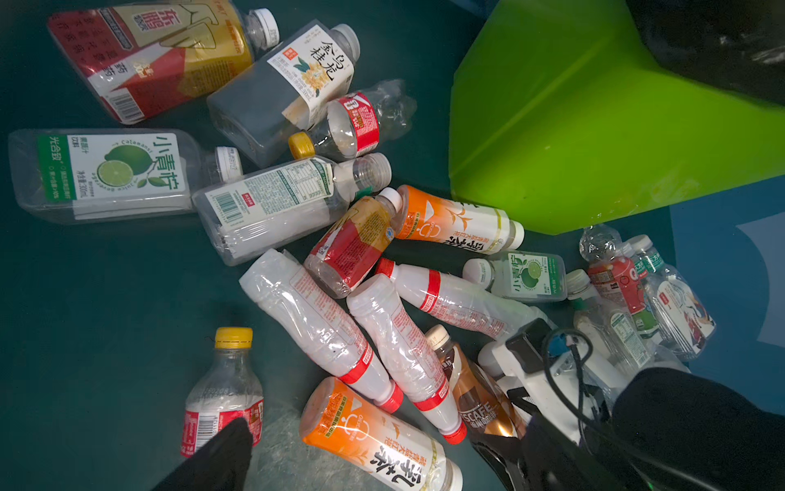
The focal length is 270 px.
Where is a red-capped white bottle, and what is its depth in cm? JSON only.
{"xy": [410, 360], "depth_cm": 28.2}
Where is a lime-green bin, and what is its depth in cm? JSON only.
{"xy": [587, 138], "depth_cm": 24.5}
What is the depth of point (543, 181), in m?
0.31
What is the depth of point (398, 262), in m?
0.35
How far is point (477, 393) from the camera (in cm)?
31.1
